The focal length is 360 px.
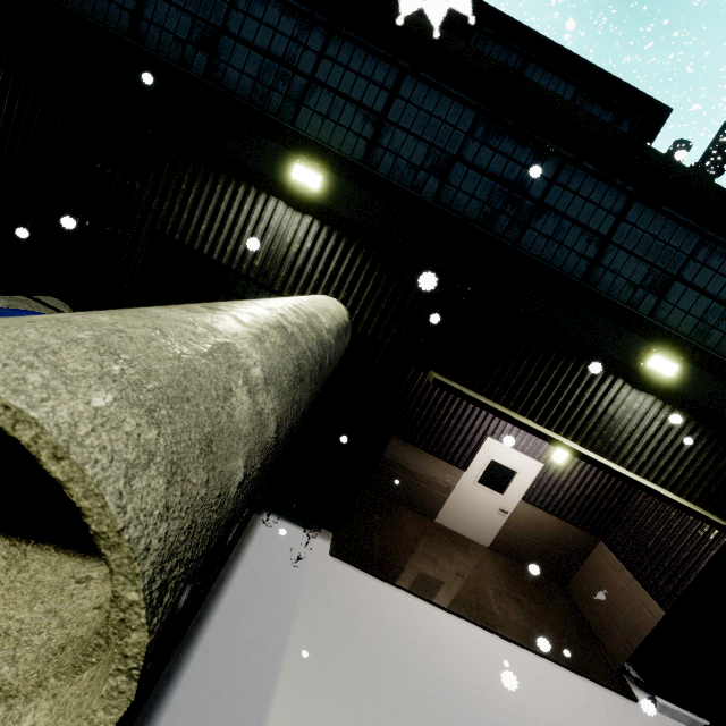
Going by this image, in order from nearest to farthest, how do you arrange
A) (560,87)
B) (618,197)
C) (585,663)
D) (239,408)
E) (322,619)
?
(239,408)
(322,619)
(618,197)
(585,663)
(560,87)

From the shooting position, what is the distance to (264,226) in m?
5.67

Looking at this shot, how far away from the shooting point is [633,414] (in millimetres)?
5961

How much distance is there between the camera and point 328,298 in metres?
5.27

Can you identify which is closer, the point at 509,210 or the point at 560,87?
the point at 509,210

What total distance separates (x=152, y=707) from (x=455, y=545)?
21.0ft

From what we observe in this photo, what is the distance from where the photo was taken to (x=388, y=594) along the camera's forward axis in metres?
6.02

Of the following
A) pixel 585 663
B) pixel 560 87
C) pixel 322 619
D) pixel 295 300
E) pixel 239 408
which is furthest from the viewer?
pixel 560 87

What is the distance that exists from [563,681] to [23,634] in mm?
8086

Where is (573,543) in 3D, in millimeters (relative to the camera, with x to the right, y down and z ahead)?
(5022, 4318, 8664)

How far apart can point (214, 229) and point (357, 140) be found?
8.53 ft

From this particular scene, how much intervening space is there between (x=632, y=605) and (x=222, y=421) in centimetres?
964

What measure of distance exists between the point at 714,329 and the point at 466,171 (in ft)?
15.3

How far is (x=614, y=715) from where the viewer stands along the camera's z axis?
19.6 ft

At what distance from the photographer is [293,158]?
5.46 m

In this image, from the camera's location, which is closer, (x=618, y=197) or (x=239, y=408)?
(x=239, y=408)

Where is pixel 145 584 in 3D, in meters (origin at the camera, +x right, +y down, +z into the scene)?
(-0.43, 0.44, 0.72)

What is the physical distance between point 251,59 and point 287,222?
2.36 m

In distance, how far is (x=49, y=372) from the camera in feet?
2.49

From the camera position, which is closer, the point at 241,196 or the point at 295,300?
the point at 295,300

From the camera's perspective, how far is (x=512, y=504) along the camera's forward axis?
8.58 meters

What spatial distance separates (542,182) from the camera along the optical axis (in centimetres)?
548

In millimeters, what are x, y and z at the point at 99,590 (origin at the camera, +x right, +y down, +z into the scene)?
(-878, 757, 1208)
